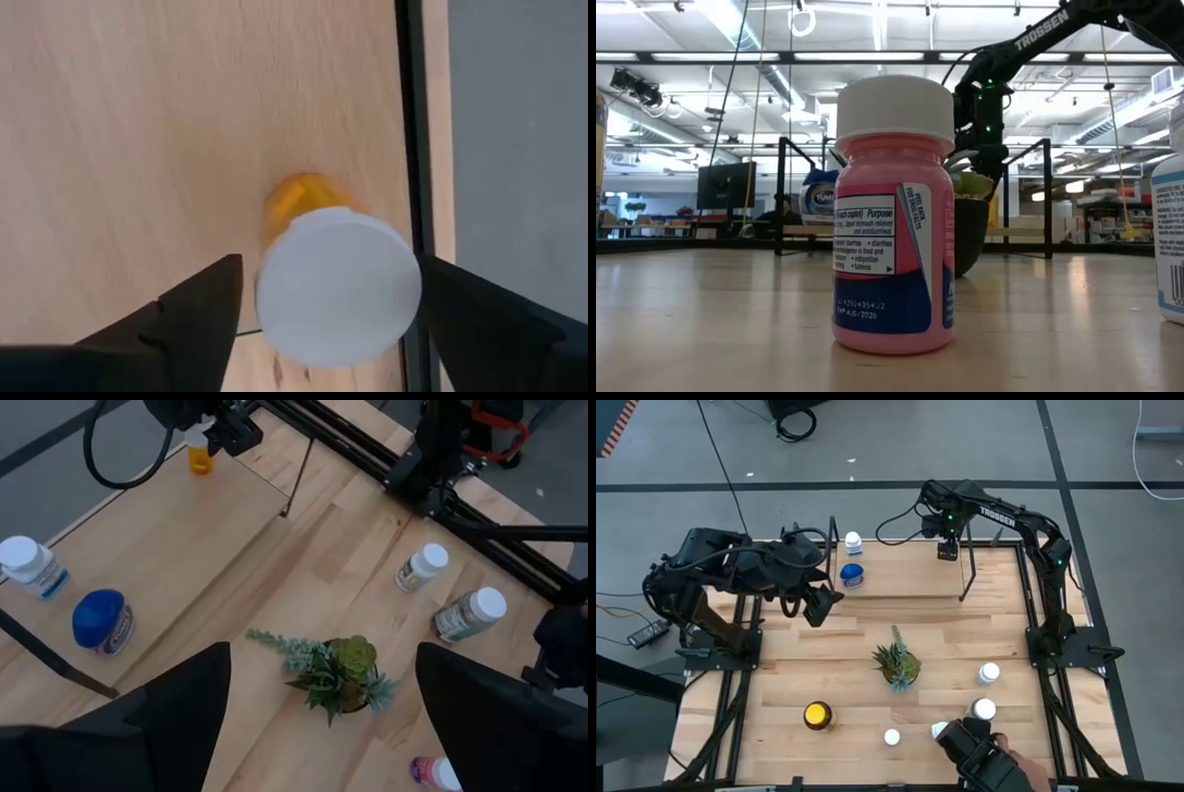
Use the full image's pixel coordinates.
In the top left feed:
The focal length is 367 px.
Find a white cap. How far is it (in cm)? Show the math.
Location: (337, 280)
Opposite edges: (307, 365), (368, 216)
Size in the image = sqrt((368 - 307)**2 + (365 - 216)**2) = 161 px
True size ~ 4.5 cm
Depth = focal length * true size / size in the image = 367 * 4.5 / 161 = 10.3 cm
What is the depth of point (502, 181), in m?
1.110
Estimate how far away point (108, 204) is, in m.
0.153
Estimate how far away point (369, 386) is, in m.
0.257
